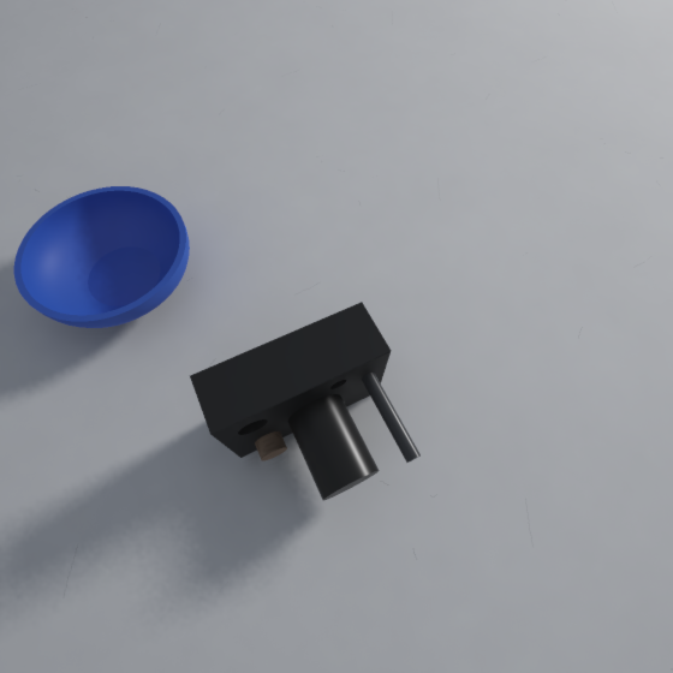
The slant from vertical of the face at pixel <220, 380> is 90°.
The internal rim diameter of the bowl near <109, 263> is 11 centimetres.
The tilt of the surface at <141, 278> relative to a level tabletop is 0°.
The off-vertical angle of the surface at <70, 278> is 57°.
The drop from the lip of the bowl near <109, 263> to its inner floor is 4 centimetres.
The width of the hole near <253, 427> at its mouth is 2 centimetres.
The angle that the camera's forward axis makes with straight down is 25°.
